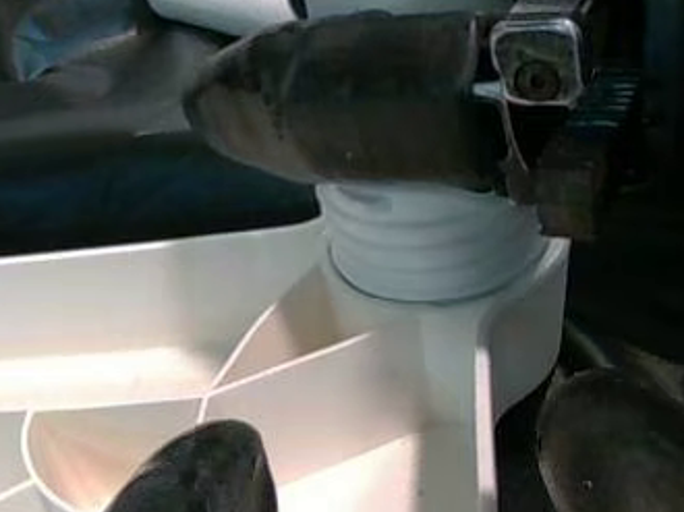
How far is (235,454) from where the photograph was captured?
8.9 cm

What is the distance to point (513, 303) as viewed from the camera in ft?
0.554

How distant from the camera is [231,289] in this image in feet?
0.669

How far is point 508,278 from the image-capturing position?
0.170 m

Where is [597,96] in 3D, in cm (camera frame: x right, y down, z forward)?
(3.3, -2.1, 11.1)

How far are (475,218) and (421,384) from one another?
40mm

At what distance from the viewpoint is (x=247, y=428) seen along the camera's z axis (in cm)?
10.5

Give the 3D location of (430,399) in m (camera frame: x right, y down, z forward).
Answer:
(0.019, 0.031, 0.179)

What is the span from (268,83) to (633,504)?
82mm

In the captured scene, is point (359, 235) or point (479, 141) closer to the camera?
point (479, 141)

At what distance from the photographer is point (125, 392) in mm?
208

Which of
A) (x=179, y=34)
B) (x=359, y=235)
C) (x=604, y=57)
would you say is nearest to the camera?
(x=604, y=57)

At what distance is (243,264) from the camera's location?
200mm

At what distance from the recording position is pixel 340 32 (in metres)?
0.125

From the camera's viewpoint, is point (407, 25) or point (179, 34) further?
point (179, 34)

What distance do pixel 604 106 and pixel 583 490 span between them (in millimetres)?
50

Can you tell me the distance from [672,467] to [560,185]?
0.044 meters

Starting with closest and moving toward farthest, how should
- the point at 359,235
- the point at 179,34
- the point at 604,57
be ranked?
1. the point at 604,57
2. the point at 359,235
3. the point at 179,34

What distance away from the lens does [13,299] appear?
0.700 feet

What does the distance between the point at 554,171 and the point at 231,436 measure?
52mm

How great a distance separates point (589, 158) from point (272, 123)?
0.051 metres

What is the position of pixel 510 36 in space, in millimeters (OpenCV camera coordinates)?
(21, -26, 104)

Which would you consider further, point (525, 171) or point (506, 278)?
point (506, 278)
